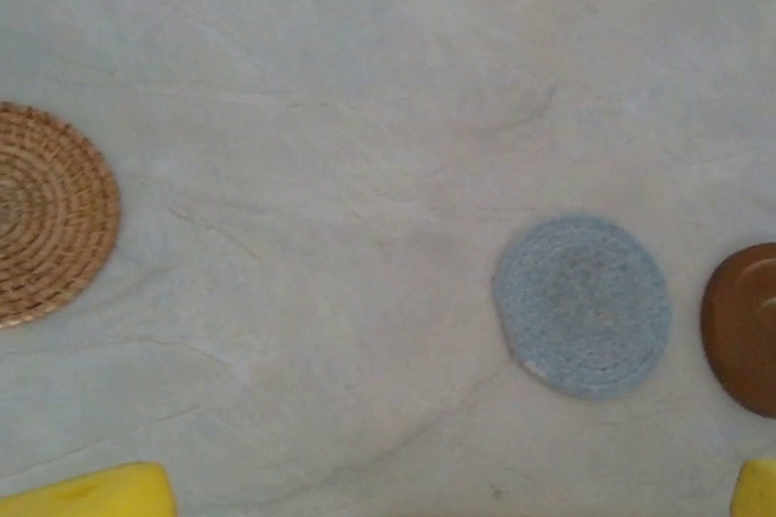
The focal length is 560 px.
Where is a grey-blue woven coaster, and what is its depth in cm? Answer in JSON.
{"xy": [580, 291], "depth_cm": 31.8}
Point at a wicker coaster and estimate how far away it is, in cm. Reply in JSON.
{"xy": [59, 185], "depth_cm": 26.1}
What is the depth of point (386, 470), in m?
0.28
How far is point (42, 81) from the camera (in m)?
0.27
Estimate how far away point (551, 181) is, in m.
0.33
